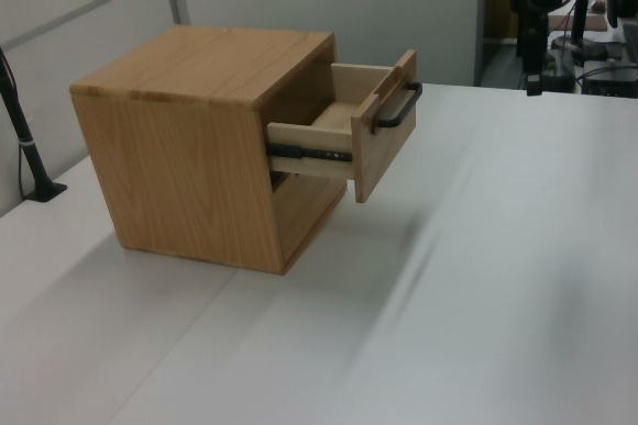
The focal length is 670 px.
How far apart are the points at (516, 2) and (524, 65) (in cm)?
8.6
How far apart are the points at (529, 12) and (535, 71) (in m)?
0.08
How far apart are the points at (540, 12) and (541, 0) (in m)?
0.02
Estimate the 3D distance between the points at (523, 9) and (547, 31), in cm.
5.1
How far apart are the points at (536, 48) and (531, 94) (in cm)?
8.1
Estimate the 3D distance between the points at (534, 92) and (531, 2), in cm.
12.5
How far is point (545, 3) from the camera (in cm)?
92.0
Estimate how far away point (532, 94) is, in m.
0.99
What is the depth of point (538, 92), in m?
0.98
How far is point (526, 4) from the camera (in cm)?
92.5
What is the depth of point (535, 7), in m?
0.92
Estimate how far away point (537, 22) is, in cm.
93.4
